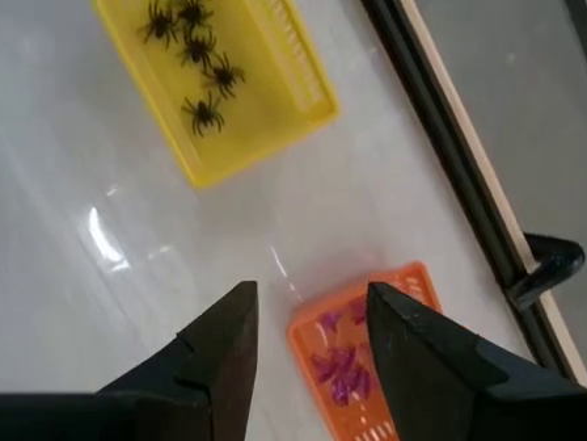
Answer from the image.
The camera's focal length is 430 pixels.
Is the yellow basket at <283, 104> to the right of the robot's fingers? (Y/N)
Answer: N
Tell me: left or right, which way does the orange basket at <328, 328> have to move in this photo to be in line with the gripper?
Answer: Left
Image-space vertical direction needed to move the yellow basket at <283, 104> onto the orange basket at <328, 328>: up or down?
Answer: Down
